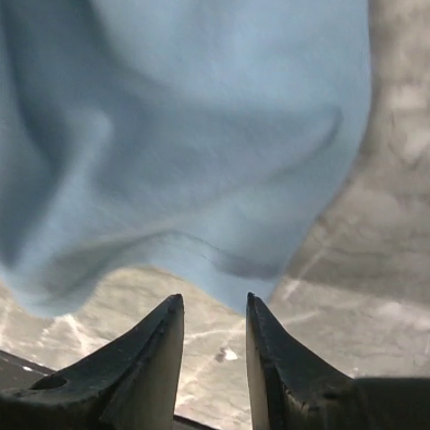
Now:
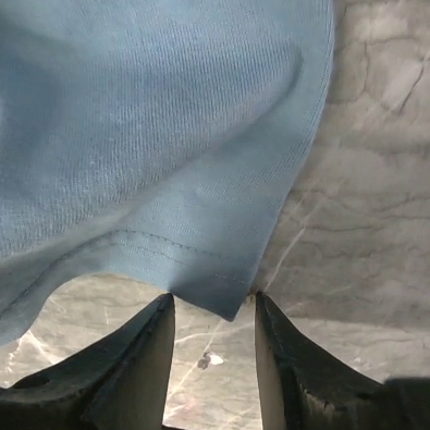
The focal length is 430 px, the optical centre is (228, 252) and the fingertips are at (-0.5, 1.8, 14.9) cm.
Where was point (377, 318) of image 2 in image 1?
[376, 333]
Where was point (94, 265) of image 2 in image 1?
[143, 258]
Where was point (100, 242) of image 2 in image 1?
[154, 239]
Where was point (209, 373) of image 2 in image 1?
[222, 368]
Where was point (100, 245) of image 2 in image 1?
[153, 242]
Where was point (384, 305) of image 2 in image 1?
[384, 322]
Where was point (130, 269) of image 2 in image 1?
[171, 265]
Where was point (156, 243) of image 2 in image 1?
[198, 245]
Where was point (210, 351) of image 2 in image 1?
[227, 346]
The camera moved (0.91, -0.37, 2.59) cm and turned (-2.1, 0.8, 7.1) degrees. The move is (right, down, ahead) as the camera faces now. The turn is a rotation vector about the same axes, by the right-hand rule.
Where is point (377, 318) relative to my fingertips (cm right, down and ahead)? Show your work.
In image 1: (376, 333)
Lens distortion: small
With the camera's turn undone = (376, 333) rotated by (2.1, -0.8, -7.1) degrees = (376, 298)
Disparity in y = 298 - 318 = -20 px
Pixels from centre = 298 - 252 = 46 px
Depth = (focal length · move down - pixels from centre · move ahead) / disparity = (430 · (-0.37) - 46 · 2.59) / (-20) = (-159.1 - 119.14) / (-20) = -278.24 / (-20) = 13.9 cm
Right of the camera = (x - centre x) · depth / focal length = (377 - 228) · 13.9 / 430 = 4.8 cm
Down from the camera = (y - centre y) · depth / focal length = (318 - 252) · 13.9 / 430 = 2.1 cm
From the fingertips = (right, down, depth) - fingertips = (4.8, 2.1, 13.9) - (-0.5, 1.8, 14.9) = (5.3, 0.3, -1.0) cm
Between the fingers? no
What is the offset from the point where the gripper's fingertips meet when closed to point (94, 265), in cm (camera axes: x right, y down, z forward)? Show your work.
In image 1: (143, 258)
Lens distortion: small
With the camera's turn undone = (143, 258) rotated by (2.1, -0.8, -7.1) degrees = (137, 253)
Disparity in x = 137 - 94 = 43 px
Pixels from centre = 137 - 228 = -91 px
Depth = (focal length · move right - pixels from centre · move ahead) / disparity = (430 · 0.91 - (-91) · 2.59) / 43 = (391.3 - (-235.69)) / 43 = 626.99 / 43 = 14.6 cm
Right of the camera = (x - centre x) · depth / focal length = (94 - 228) · 14.6 / 430 = -4.5 cm
Down from the camera = (y - centre y) · depth / focal length = (265 - 252) · 14.6 / 430 = 0.4 cm
From the fingertips = (right, down, depth) - fingertips = (-4.5, 0.4, 14.6) - (-0.5, 1.8, 14.9) = (-4.0, -1.4, -0.3) cm
Between the fingers? maybe
